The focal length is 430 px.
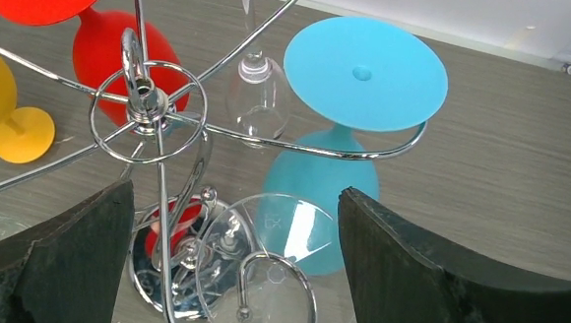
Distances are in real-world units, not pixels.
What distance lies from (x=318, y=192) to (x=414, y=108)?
0.277 ft

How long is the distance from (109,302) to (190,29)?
0.56 meters

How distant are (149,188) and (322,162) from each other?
32.4 cm

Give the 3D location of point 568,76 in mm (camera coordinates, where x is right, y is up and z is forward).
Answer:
(421, 129, 675)

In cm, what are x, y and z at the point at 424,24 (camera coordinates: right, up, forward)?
(21.8, 21.8, 69.0)

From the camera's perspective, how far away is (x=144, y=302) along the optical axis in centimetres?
45.8

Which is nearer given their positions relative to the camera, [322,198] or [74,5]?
[74,5]

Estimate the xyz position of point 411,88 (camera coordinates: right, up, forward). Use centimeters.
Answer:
(5.6, 3.3, 19.8)

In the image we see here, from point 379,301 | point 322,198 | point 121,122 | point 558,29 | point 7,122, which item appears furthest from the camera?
point 558,29

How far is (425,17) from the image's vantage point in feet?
2.22

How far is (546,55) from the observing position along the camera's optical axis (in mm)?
696

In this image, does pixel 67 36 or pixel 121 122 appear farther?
pixel 67 36

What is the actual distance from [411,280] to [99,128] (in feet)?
1.73

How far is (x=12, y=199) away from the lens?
0.48 metres

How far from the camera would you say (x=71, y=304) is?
9.4 centimetres

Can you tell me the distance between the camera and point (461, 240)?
541mm

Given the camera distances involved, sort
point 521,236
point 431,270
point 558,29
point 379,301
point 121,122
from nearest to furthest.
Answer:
1. point 431,270
2. point 379,301
3. point 121,122
4. point 521,236
5. point 558,29

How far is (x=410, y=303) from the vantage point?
0.297 feet

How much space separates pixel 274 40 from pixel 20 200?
0.41 metres

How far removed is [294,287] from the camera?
158 millimetres

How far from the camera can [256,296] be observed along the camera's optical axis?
0.506ft

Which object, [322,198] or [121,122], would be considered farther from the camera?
[121,122]

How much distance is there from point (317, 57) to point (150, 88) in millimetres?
80
